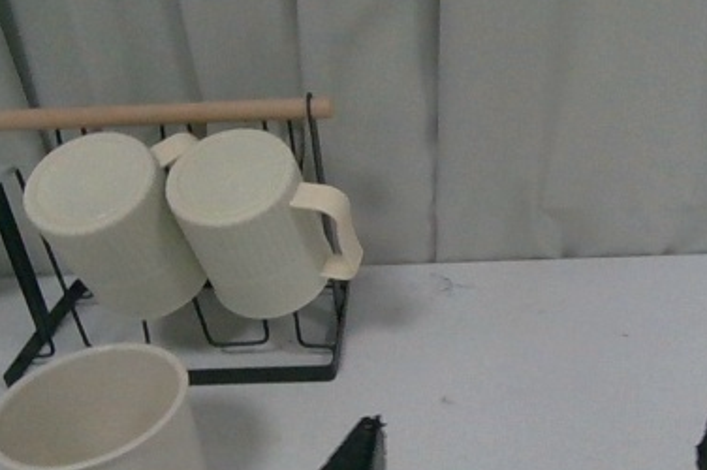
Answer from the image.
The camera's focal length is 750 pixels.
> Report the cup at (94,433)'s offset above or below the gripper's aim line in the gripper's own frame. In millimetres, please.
Roughly 223 mm down.
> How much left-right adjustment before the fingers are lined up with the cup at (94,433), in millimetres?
206 mm to the left to line up with the cup at (94,433).
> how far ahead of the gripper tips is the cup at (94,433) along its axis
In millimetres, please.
Around 235 mm to go.
